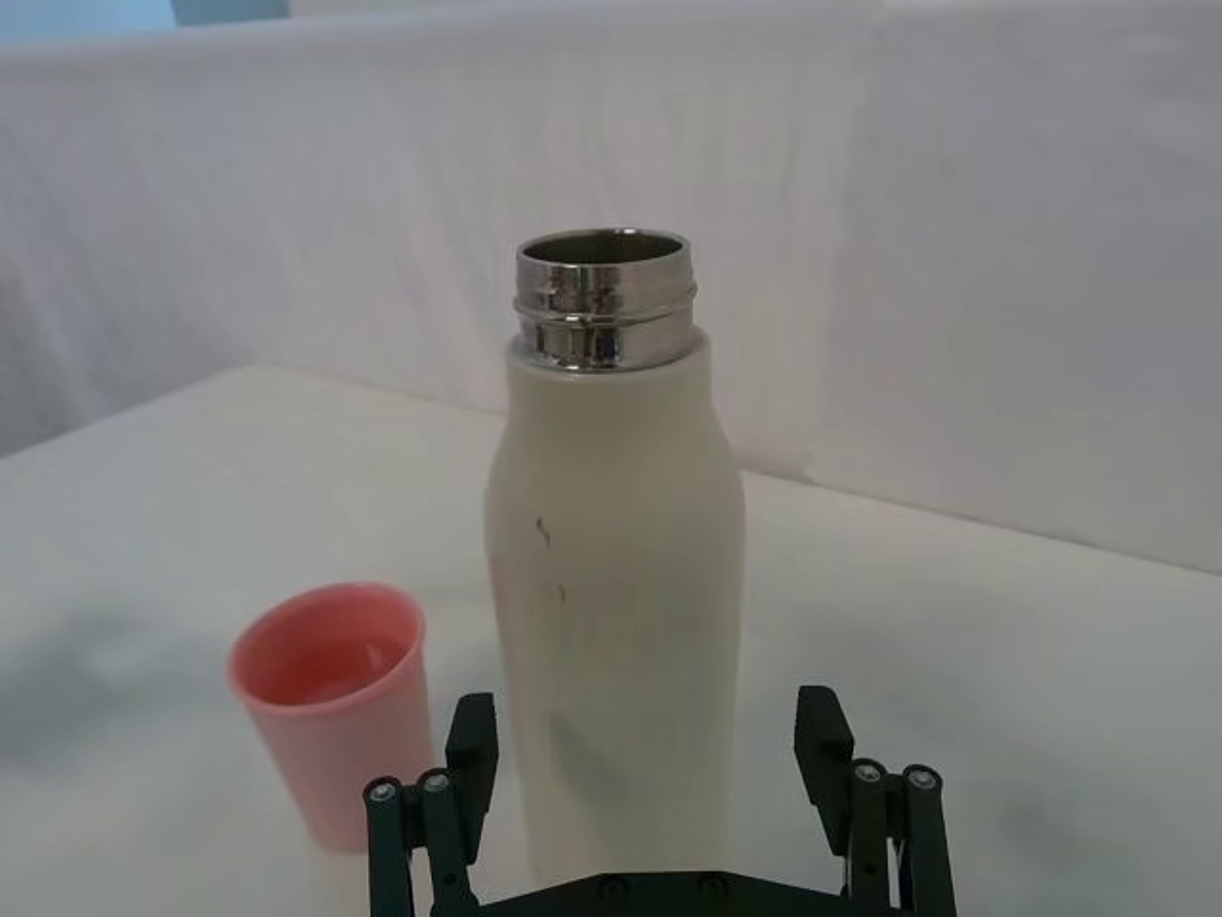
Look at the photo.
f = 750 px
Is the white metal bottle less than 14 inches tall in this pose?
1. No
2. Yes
2
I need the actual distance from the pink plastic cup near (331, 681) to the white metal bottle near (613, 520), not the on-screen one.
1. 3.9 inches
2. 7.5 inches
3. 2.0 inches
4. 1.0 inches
2
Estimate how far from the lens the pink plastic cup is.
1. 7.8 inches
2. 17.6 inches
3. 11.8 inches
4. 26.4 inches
3
